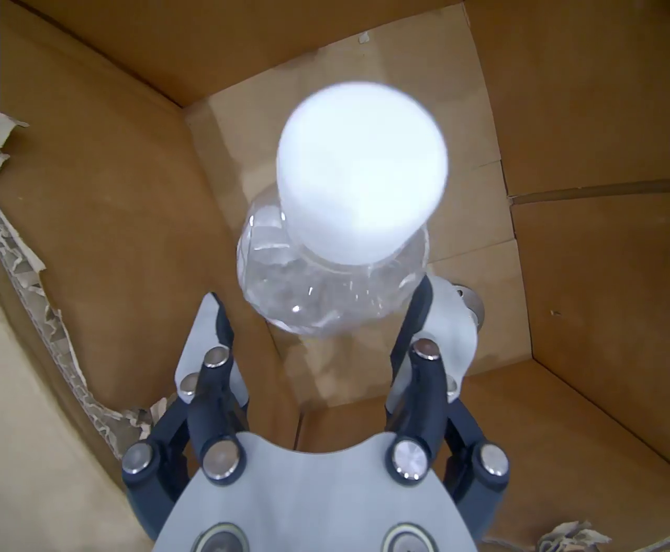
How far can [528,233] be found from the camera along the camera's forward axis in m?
0.189

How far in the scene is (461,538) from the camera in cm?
4.9

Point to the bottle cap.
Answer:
(360,172)

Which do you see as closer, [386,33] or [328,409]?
[386,33]

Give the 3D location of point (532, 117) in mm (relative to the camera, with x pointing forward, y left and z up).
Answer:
(152, -136, 106)

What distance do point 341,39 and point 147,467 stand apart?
10.47 inches

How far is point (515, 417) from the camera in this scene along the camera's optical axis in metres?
0.187

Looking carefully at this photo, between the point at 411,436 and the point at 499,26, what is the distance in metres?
0.245

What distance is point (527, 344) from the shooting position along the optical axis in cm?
22.7

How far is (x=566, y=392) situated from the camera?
0.189 metres

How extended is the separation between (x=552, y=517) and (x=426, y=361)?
15.0cm

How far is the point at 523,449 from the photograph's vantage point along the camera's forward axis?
0.163m

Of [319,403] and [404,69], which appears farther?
[319,403]

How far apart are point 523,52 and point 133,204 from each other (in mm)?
248

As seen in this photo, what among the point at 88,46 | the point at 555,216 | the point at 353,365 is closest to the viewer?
the point at 88,46

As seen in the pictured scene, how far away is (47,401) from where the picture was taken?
72mm

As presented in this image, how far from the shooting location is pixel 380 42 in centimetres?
17.8

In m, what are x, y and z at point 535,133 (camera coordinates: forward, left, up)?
(0.154, -0.140, 0.097)
